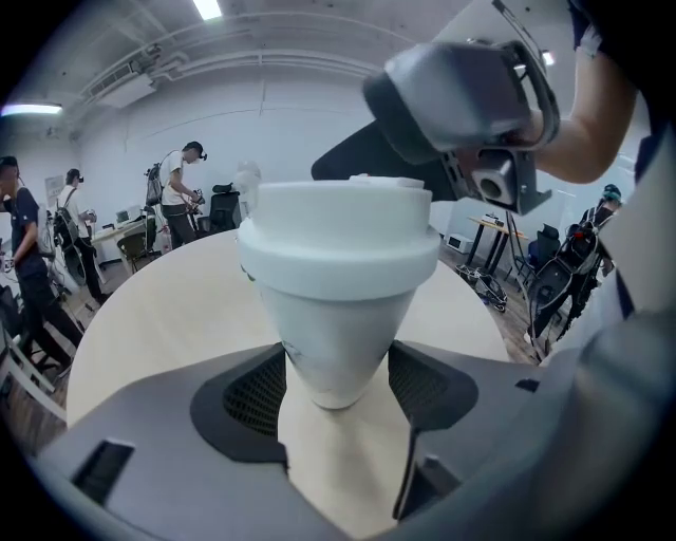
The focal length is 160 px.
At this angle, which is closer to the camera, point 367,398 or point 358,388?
point 358,388

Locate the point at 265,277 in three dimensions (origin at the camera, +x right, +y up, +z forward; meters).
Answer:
(-0.020, -0.003, 0.043)

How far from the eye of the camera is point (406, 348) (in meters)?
0.075

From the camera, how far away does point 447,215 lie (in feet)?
10.043

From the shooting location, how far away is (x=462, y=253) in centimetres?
262.7

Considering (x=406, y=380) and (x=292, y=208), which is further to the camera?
(x=406, y=380)

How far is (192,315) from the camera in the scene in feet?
0.753

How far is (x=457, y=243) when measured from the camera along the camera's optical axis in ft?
8.826

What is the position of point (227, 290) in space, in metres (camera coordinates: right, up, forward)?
(-0.234, -0.047, 0.299)

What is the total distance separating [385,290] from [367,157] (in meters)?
0.105

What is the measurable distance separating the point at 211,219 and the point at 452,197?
2.567m

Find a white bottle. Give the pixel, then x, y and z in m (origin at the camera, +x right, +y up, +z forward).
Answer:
(332, 340), at (-0.002, -0.027, 0.056)

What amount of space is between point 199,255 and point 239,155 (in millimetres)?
2261

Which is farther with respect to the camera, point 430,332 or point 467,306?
point 467,306

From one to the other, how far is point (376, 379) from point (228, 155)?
9.250 ft

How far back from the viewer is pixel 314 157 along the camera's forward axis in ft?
6.929

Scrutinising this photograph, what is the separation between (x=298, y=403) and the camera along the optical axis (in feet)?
0.461

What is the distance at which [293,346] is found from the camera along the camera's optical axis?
0.069m
